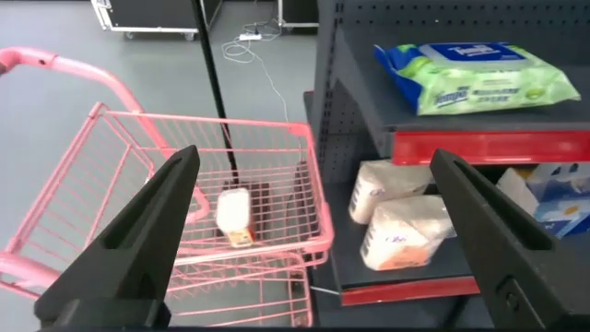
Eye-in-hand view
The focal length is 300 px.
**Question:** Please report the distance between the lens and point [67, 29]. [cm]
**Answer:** 243.2 cm

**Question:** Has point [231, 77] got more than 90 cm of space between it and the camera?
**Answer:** yes

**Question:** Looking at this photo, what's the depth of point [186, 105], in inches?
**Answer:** 74.1 in

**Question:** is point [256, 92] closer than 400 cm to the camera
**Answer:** yes

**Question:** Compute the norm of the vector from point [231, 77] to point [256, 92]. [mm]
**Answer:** 244 mm

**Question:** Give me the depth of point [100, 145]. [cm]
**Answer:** 161.9 cm

